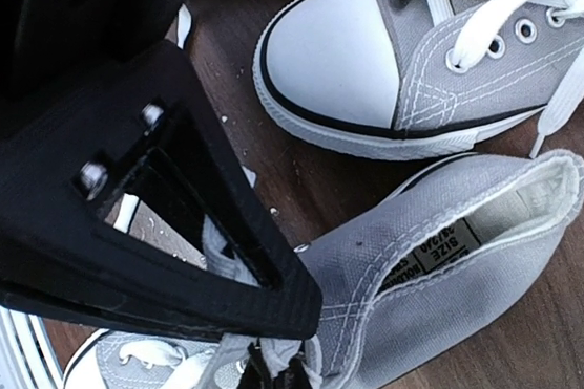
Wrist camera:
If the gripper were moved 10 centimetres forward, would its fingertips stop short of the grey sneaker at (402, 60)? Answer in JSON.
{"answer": false}
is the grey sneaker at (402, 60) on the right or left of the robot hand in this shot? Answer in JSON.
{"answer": "right"}
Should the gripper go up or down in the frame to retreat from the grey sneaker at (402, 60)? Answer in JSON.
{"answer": "down"}
